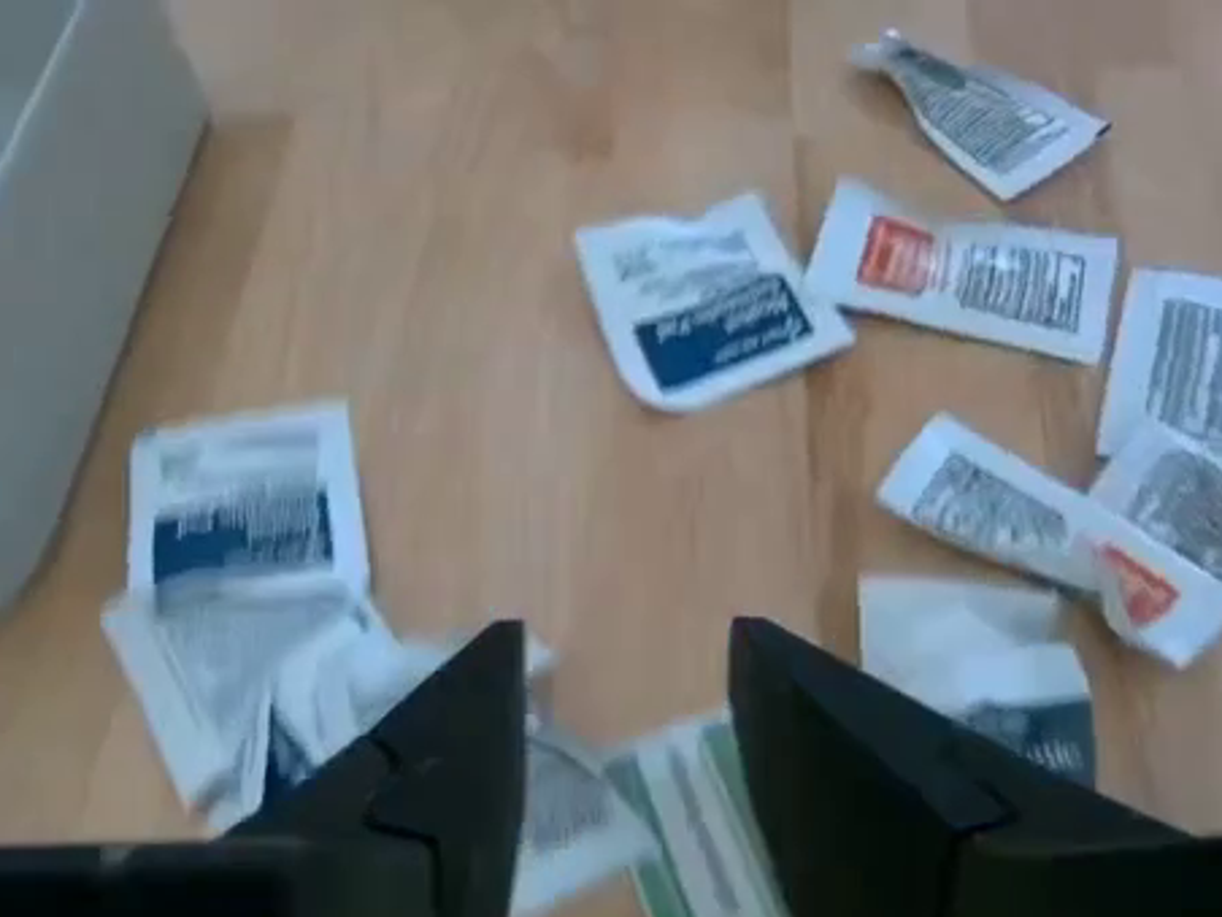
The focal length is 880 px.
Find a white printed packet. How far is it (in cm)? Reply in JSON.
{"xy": [1004, 125], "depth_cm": 21.5}
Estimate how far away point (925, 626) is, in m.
0.160
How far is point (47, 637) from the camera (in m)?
0.187
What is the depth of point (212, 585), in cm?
18.3
